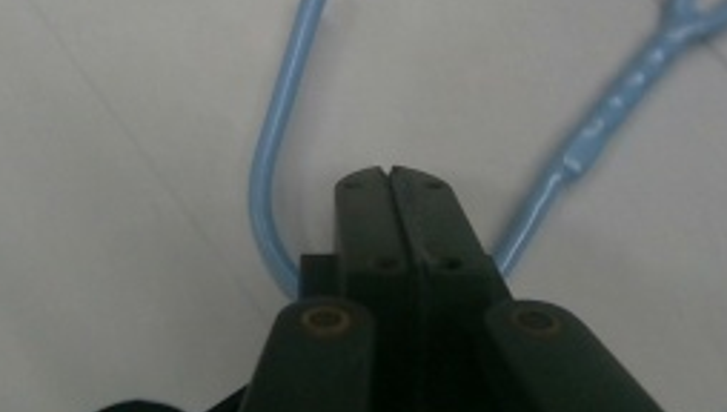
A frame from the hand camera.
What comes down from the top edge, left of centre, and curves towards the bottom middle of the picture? A blue tube or rod
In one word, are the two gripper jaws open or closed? Closed
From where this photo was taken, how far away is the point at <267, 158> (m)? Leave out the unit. 0.116
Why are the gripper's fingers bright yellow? The gripper's fingers are not yellow; they are black or very dark.
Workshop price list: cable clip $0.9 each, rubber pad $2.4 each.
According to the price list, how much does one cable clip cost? One cable clip costs $0.9.
